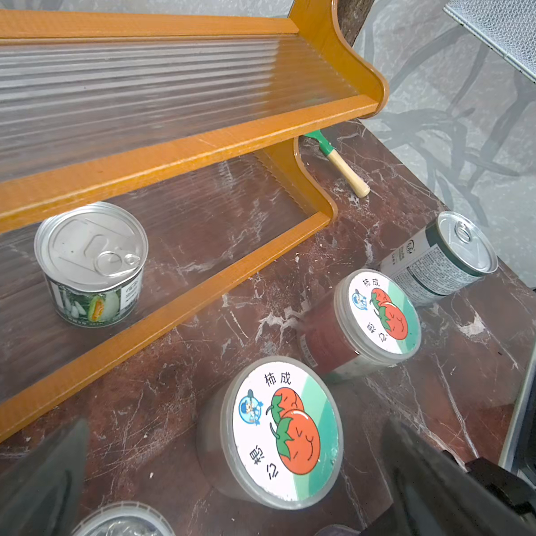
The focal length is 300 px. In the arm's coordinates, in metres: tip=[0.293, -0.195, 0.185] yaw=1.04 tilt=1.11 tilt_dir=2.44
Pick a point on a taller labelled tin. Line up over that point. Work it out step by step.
Taller labelled tin: at (91, 244)
Spot straight below the gripper: (159, 468)
Error right in the image ≈ -0.076 m
Error up in the image ≈ 0.126 m
Image right, in the arm's axes = (cos(yaw), sin(yaw)) = (cos(1.04), sin(1.04)) = (0.506, 0.862)
Image up, in the arm's axes = (-sin(yaw), cos(yaw)) = (-0.862, 0.506)
Move = error right * image right + error up * image up = -0.076 * (0.506, 0.862) + 0.126 * (-0.862, 0.506) = (-0.147, -0.002) m
Goal = tip + move = (0.293, -0.195) + (-0.147, -0.002) = (0.146, -0.197) m
Length of the move = sqrt((-0.147)^2 + (-0.002)^2) = 0.147 m
Lined up before the move (within 0.02 m)? 0.147 >= 0.02, so no
